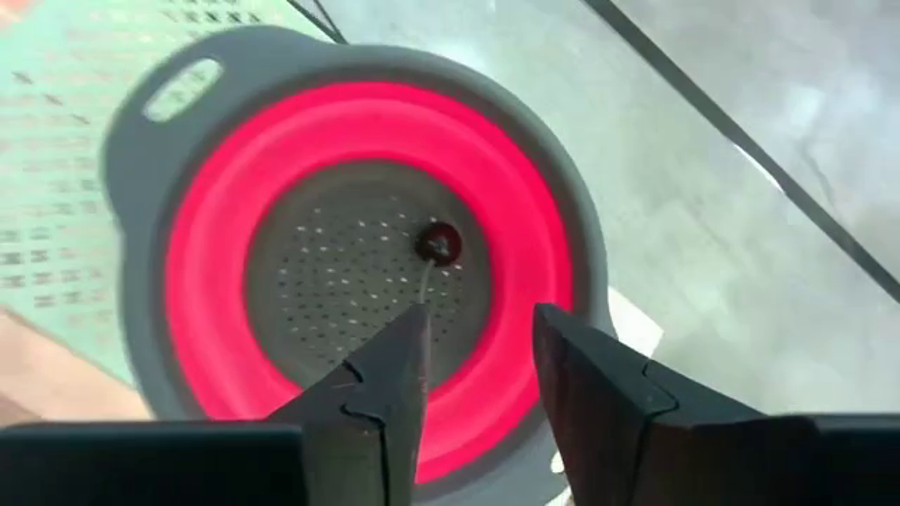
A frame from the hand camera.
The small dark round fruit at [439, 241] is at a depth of 267 millimetres.
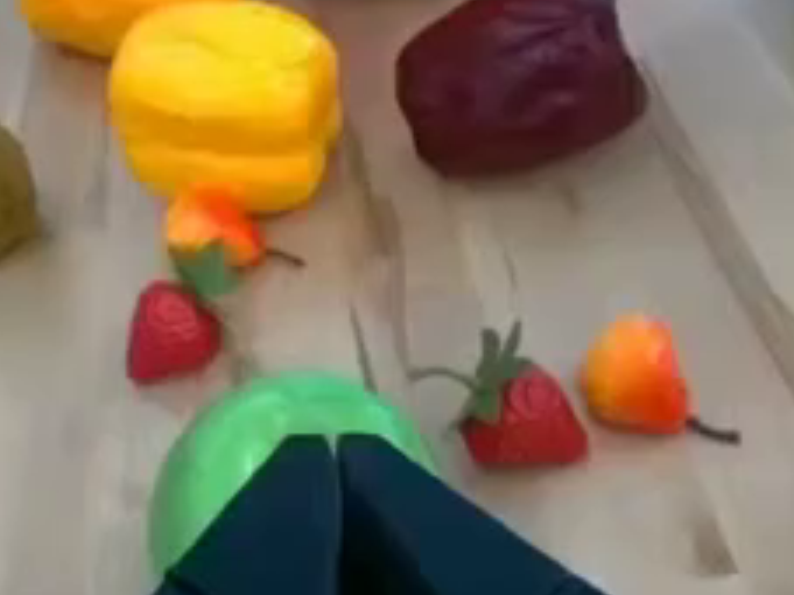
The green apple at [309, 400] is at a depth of 285 millimetres.
